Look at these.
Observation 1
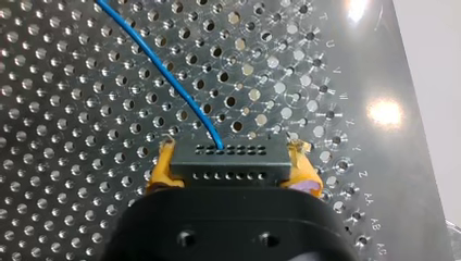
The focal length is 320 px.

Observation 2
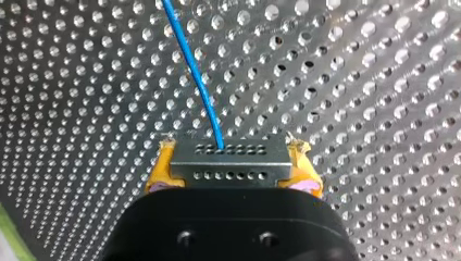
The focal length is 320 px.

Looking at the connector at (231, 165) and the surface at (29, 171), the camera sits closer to the connector at (231, 165).
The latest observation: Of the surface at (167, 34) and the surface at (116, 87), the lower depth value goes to the surface at (167, 34).
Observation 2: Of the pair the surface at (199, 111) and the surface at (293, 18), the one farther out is the surface at (199, 111).
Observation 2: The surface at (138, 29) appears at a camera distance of 25.8 cm.
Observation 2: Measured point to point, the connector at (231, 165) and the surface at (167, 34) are 17.2 cm apart.
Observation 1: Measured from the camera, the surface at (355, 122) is 24.5 cm away.
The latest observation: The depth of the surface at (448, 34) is 19.7 cm.
